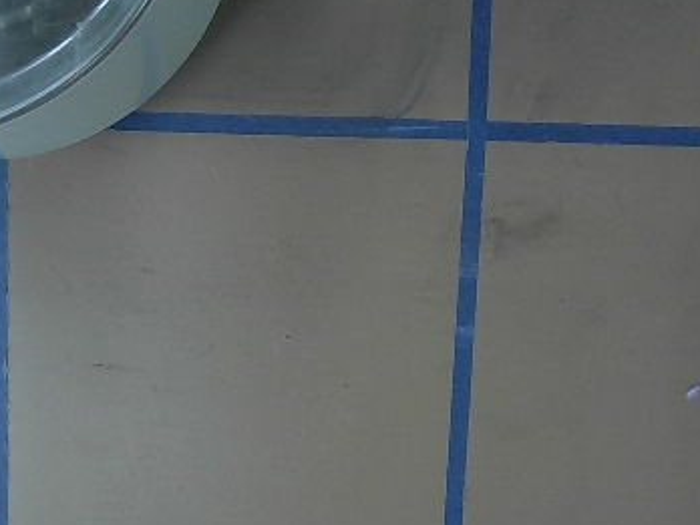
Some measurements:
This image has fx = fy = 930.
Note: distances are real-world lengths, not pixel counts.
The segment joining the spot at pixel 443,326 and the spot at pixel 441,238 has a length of 5 cm.
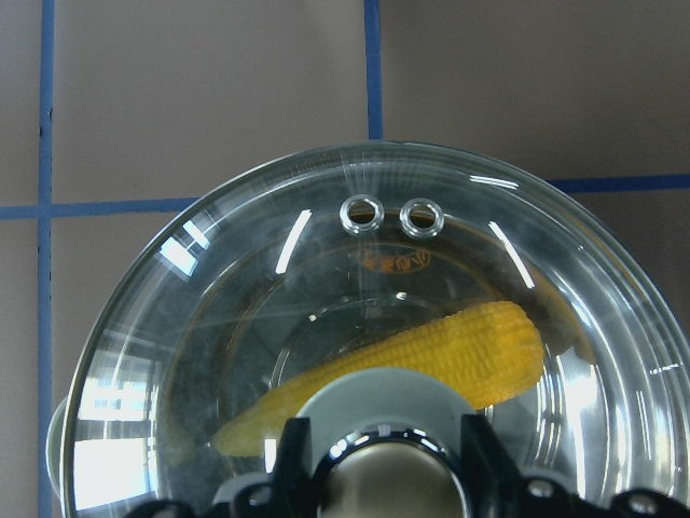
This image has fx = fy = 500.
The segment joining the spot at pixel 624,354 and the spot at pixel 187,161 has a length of 30 cm.
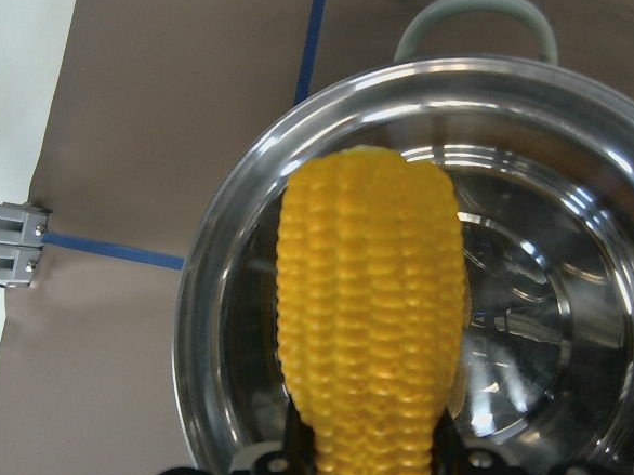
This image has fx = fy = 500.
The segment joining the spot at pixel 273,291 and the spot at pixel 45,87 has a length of 34 cm.
